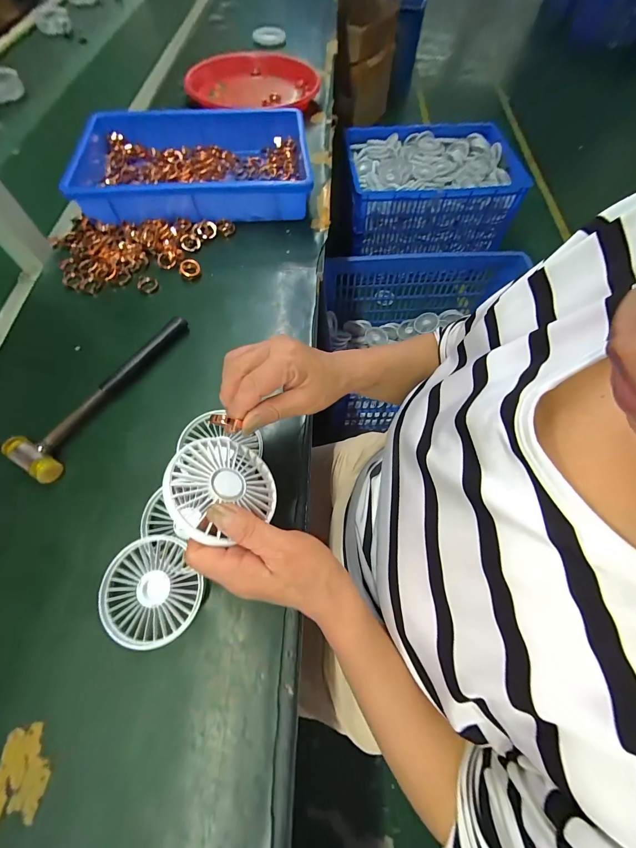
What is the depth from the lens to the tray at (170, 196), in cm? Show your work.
Opposite edges: (65, 171), (312, 168)
Physical size across the view ≈ 41.8 cm
Size in pixels = √((312 − 65)² + (171 − 168)²) = 247 px
Focal length ≈ 320 px
Depth = focal length × physical size / size in pixels = 320 × 41.8 / 247 = 54.2 cm
